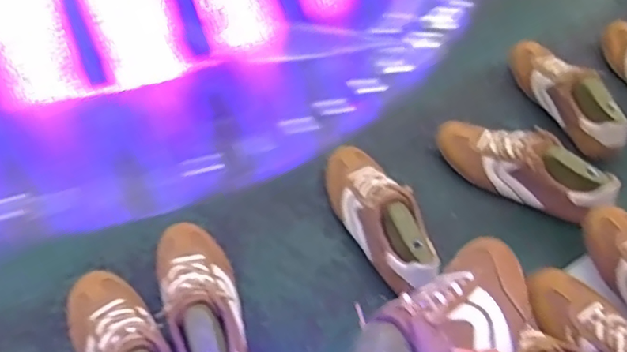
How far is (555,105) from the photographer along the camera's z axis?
0.94 meters

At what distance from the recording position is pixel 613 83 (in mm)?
1067

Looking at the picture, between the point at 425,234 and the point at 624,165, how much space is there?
0.41 m

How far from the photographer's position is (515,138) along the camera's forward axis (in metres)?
0.86

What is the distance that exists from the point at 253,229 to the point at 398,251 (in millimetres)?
225

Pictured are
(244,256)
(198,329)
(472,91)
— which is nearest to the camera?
(198,329)

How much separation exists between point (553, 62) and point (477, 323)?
697 millimetres

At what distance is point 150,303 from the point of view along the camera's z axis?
0.74 meters

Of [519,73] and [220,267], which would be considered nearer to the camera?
[220,267]

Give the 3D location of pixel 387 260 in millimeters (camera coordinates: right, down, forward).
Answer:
(102, 116, 738)

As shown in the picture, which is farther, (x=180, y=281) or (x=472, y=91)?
(x=472, y=91)

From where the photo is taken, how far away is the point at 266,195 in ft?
2.83

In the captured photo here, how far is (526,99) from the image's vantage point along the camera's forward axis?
100.4 centimetres

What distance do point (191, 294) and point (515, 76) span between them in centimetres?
71.3

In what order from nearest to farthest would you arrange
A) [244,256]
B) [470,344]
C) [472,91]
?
[470,344] < [244,256] < [472,91]

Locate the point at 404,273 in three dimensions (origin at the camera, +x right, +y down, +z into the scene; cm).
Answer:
(12.2, 13.0, 72.2)

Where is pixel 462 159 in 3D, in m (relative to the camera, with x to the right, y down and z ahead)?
(0.244, -0.025, 0.886)

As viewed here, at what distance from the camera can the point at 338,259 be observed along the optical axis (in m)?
0.80

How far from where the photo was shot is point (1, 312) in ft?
2.44

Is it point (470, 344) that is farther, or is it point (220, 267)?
point (220, 267)

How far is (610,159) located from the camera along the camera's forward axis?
0.90 m

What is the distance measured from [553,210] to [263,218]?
1.437 feet

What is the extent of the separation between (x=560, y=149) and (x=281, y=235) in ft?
1.45
